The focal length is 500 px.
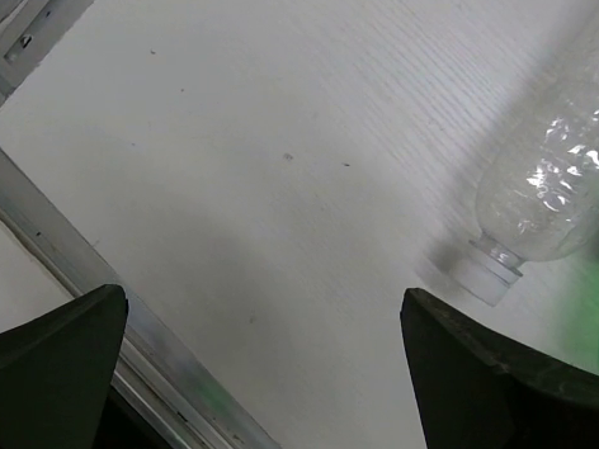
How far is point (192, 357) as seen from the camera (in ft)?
1.084

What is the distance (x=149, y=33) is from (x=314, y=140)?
121 mm

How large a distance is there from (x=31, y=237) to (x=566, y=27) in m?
0.355

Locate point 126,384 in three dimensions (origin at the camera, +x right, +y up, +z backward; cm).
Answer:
(-12.0, -11.1, -33.4)

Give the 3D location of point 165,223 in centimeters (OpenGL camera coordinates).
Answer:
(-8.6, 0.0, -31.5)

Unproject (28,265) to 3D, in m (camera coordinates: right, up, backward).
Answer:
(-0.179, -0.027, -0.320)

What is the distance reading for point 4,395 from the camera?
0.275ft

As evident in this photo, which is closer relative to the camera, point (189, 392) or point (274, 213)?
point (274, 213)

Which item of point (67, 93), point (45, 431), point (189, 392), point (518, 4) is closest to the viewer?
point (45, 431)

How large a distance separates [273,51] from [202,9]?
5.1cm

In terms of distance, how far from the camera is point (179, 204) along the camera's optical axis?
313 millimetres

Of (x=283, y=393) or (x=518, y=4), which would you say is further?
(x=283, y=393)

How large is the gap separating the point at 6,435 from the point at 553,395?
0.090 m

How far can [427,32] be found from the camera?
293 millimetres

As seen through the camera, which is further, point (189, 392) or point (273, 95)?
point (189, 392)

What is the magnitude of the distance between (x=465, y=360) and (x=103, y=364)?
3.63 inches

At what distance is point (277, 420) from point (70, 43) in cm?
27.5

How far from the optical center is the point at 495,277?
0.257 m

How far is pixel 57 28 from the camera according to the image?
32.5 centimetres

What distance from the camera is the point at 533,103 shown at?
0.292 m

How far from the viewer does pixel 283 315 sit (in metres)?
0.314

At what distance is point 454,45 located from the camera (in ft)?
0.959

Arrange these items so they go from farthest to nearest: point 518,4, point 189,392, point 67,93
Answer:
point 189,392 → point 67,93 → point 518,4
